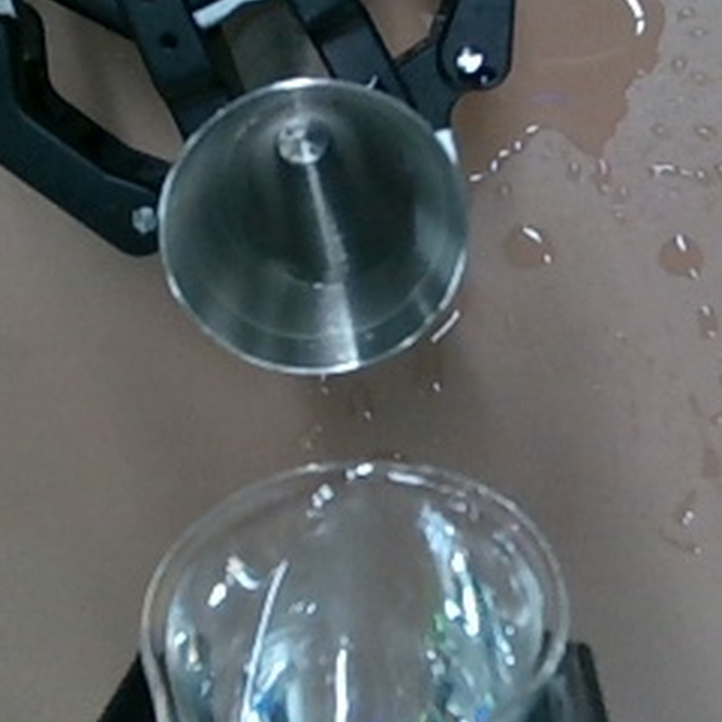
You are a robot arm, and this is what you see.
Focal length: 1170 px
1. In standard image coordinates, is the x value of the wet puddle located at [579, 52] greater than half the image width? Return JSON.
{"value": "yes"}
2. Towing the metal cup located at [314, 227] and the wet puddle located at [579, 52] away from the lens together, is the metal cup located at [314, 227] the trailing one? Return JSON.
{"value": "yes"}
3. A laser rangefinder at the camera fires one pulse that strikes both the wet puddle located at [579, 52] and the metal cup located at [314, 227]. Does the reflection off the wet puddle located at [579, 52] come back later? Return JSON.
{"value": "yes"}
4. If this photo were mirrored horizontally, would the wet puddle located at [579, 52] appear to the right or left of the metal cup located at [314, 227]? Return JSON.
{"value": "left"}
